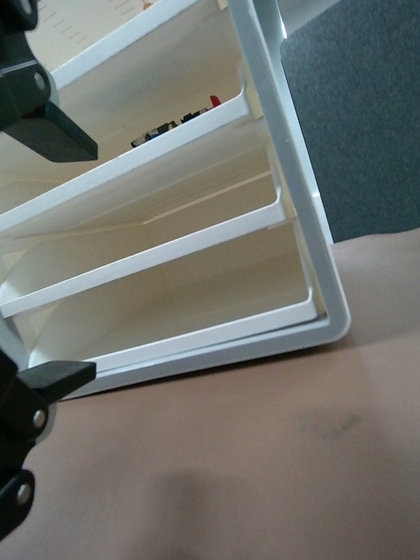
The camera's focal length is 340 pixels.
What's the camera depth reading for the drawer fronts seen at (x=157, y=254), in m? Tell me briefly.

0.233 metres, roughly.

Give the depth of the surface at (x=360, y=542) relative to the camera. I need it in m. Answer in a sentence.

The depth is 0.094 metres.

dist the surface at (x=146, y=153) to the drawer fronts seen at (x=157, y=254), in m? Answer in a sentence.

The distance is about 0.066 metres.

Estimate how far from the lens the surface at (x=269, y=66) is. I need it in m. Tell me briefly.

About 0.186 metres.

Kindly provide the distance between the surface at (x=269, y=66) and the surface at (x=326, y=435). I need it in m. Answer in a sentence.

It comes to 0.189 metres.

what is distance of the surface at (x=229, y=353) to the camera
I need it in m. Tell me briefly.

0.232 metres, roughly.

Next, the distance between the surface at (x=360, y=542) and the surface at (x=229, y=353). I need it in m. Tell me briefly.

Best guess: 0.142 metres.

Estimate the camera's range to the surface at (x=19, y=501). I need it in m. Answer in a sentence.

It's about 0.093 metres away.

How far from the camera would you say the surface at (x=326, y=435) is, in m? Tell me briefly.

Somewhere near 0.140 metres.

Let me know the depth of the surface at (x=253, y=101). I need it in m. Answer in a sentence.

The surface at (x=253, y=101) sits about 0.199 metres away.

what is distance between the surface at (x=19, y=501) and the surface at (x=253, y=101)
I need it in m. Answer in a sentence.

It comes to 0.213 metres.

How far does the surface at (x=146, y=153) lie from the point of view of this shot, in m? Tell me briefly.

Depth: 0.220 metres.

